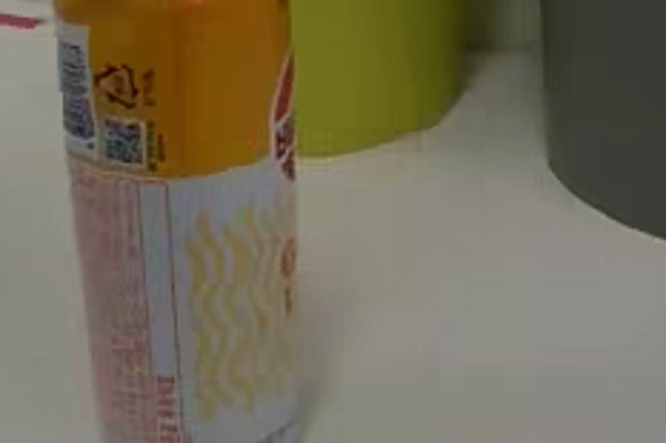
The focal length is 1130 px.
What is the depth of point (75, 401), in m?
0.31
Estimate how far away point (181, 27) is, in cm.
23.1
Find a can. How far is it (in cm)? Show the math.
Position in the image: (178, 124)
Opposite edges: (74, 216), (294, 201)
Apparent size = √((294 − 74)² + (216 − 201)²) = 221 px
Real size ≈ 5.0 cm
Depth = focal length × real size ÷ apparent size = 1130 × 5.0 ÷ 221 = 25.6 cm
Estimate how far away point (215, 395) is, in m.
0.26
